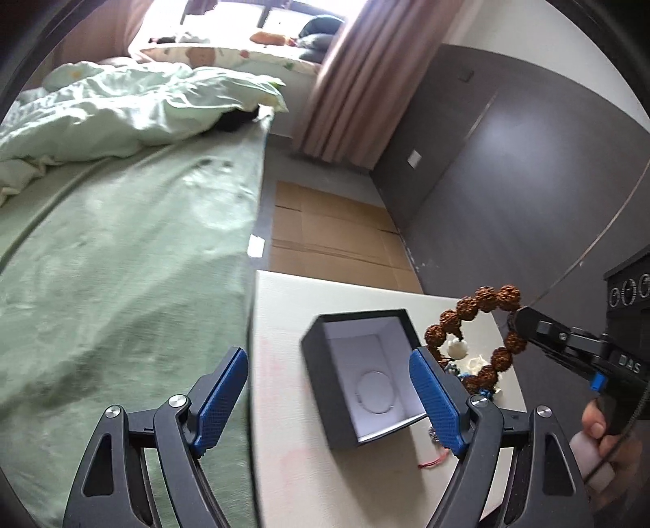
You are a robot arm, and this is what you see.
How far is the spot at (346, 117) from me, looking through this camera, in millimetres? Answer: Approximately 1277 mm.
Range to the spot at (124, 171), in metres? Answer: Somewhere near 0.308 m.
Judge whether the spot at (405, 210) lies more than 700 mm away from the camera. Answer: yes
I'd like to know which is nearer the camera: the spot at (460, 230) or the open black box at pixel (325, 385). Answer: the open black box at pixel (325, 385)
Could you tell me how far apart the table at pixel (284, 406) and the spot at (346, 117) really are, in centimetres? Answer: I'd say 155.3 cm.
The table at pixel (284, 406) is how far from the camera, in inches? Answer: Approximately 8.2 in.
